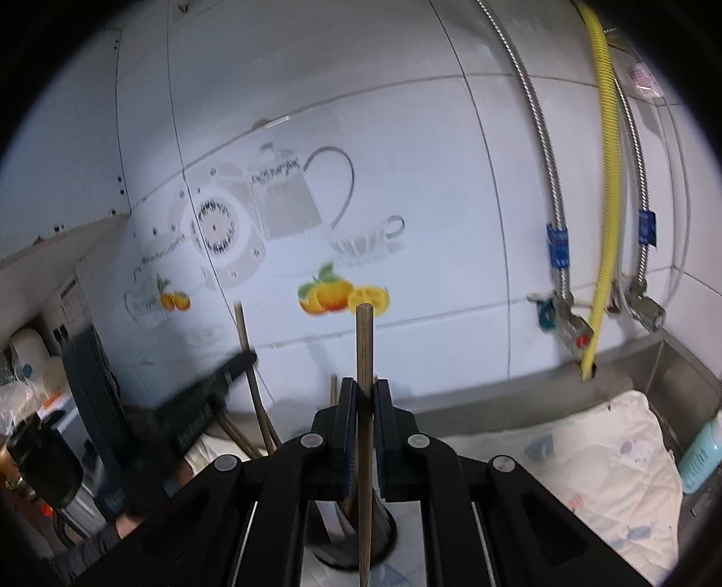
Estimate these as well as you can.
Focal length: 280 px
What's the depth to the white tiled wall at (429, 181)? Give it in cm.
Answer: 23.8 centimeters
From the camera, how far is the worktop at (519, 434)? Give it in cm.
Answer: 30.5 centimeters
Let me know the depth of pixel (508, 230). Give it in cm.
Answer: 24.6 centimeters
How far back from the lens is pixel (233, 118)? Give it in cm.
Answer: 22.4 centimeters
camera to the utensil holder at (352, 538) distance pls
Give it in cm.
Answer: 19.1 centimeters
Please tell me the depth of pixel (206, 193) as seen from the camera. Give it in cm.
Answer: 26.2 centimeters
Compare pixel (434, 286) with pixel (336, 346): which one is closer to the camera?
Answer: pixel (434, 286)
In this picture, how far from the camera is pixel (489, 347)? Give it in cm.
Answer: 30.3 centimeters
